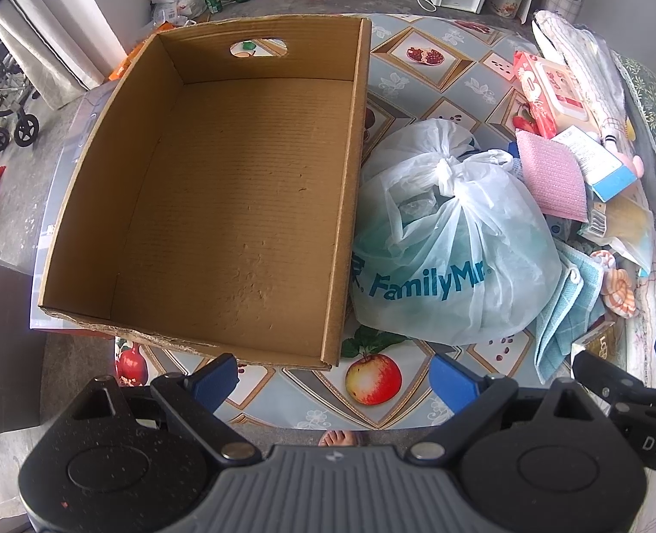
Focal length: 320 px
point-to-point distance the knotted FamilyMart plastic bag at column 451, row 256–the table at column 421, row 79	322 millimeters
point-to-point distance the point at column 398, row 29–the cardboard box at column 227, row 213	442 millimeters
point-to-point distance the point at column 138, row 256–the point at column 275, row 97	275 millimeters
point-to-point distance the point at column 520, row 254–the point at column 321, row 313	198 millimeters
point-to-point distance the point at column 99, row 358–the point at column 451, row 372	1029 millimeters
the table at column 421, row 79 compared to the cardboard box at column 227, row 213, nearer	The cardboard box
